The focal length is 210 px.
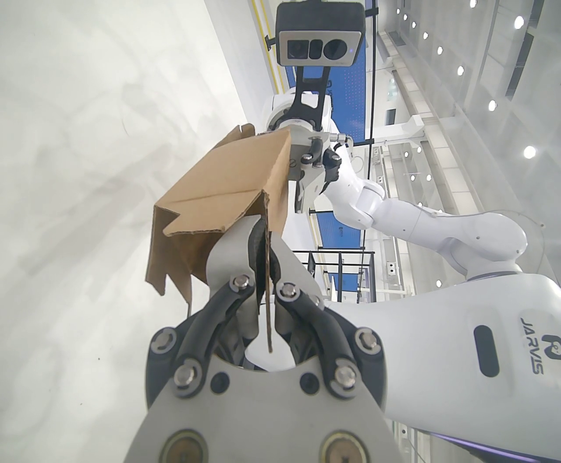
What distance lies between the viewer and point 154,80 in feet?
0.920

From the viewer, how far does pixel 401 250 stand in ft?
16.355

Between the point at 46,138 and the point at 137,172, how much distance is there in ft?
0.315

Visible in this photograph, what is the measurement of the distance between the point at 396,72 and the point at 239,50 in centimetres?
509.5

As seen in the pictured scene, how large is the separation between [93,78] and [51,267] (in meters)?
0.198

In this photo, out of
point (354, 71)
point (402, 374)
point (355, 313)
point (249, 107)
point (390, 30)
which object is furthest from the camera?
point (390, 30)

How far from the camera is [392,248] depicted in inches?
197.18

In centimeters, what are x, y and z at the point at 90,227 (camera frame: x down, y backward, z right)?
(-0.8, -21.1, -18.5)

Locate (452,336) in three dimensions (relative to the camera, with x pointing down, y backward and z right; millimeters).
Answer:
(157, -308, 288)

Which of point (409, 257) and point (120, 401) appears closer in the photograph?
point (120, 401)

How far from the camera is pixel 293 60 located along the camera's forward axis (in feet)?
0.553

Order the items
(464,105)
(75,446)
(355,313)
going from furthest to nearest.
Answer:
(464,105) → (355,313) → (75,446)

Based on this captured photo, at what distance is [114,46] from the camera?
0.224 metres

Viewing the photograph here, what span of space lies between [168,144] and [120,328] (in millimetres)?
258

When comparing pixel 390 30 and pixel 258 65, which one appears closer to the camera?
pixel 258 65

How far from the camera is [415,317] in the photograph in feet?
1.190

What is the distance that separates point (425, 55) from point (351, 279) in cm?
551.8

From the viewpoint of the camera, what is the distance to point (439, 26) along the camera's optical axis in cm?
386.9

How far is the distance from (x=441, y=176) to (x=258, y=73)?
460.3 cm

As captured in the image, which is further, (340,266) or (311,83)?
(340,266)

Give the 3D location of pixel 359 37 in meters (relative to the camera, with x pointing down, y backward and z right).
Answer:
(-0.144, -0.143, 0.067)

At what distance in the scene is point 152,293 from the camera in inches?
11.18

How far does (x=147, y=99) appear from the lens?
27.1 centimetres
